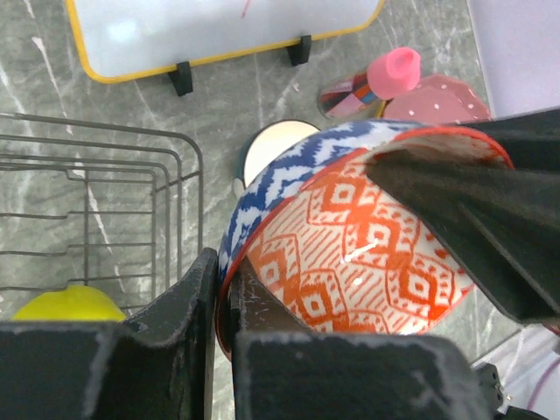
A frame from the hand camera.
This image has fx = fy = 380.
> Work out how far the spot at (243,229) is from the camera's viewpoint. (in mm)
Roughly 109mm.
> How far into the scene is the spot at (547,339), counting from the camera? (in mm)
Roughly 687mm.
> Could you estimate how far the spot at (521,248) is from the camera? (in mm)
Roughly 135mm.
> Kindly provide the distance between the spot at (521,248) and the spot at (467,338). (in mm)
Roughly 530mm.
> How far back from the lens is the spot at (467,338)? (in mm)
Roughly 593mm.
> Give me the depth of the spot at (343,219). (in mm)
Roughly 178mm.
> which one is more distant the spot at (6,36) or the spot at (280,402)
The spot at (6,36).
